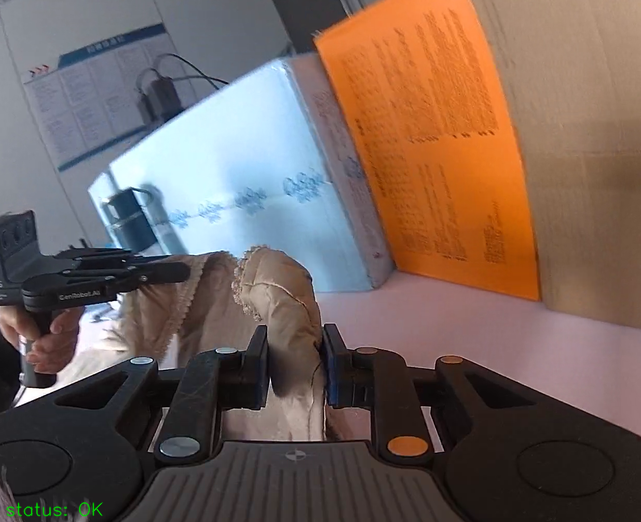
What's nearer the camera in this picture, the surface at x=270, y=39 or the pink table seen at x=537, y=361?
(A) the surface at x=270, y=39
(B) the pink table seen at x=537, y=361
(B)
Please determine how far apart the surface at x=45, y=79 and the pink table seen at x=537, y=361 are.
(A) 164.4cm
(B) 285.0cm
(B)
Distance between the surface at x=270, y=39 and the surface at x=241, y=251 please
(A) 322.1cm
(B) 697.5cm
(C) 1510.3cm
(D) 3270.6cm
(A)
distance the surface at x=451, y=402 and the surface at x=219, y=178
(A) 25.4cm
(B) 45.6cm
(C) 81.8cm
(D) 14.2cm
(B)
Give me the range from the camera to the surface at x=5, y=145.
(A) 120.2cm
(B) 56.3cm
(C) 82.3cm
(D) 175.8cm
(D)
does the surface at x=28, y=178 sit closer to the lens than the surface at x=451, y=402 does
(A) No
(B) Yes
(A)
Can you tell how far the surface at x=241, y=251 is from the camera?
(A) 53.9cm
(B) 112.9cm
(A)
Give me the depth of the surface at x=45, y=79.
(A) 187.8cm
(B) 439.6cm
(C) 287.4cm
(A)
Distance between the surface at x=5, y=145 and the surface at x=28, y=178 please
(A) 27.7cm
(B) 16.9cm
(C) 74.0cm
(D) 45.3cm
(A)
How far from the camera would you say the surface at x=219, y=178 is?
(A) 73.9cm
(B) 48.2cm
(B)
